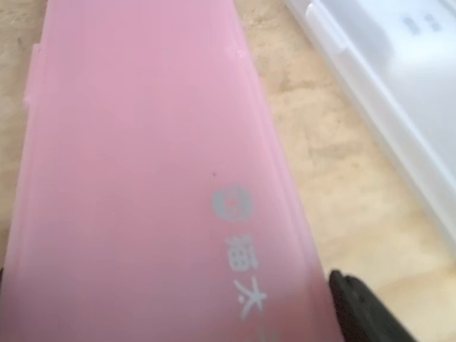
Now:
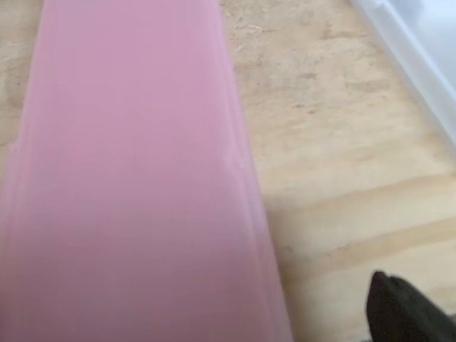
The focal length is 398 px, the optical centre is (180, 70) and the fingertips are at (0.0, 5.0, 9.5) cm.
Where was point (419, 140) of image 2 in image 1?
[401, 223]
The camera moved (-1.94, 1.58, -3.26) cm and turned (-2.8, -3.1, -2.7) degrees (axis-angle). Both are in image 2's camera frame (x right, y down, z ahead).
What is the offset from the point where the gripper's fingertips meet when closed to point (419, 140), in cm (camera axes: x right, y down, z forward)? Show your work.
In image 1: (401, 223)
Lens distortion: small
Corrected for the turn = (401, 223) rotated by (2.8, 3.1, 2.7) degrees = (418, 216)
Shift in y = 216 - 140 = 76 px
Pixels from centre = 216 - 70 = 146 px
Depth = (focal length * move down - pixels from centre * move ahead) / shift = (398 * 1.58 - 146 * (-3.26)) / 76 = (628.84 - (-475.96)) / 76 = 1104.8 / 76 = 14.5 cm
Right of the camera: about 8.7 cm
Down from the camera: about 2.4 cm
From the fingertips = (right, down, depth) - fingertips = (8.7, 2.4, 14.5) - (0.0, 5.0, 9.5) = (8.7, -2.6, 5.0) cm
Is that point where the fingertips would close? no
